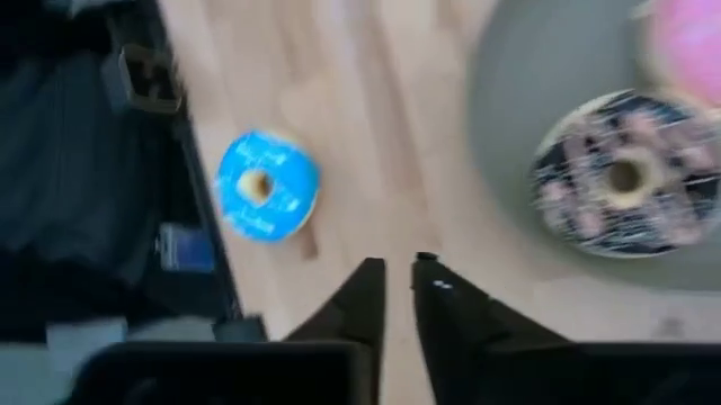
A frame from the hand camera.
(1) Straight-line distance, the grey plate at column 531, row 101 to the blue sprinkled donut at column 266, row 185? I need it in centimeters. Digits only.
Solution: 18.3
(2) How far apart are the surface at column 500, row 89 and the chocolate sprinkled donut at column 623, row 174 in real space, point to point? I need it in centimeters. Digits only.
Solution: 8.0
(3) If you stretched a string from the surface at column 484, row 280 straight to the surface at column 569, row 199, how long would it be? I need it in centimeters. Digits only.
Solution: 7.6
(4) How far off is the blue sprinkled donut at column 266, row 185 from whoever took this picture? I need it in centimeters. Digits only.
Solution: 26.6
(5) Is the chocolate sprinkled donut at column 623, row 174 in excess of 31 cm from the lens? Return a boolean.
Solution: false
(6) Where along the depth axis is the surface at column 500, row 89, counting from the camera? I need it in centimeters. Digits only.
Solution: 21.3
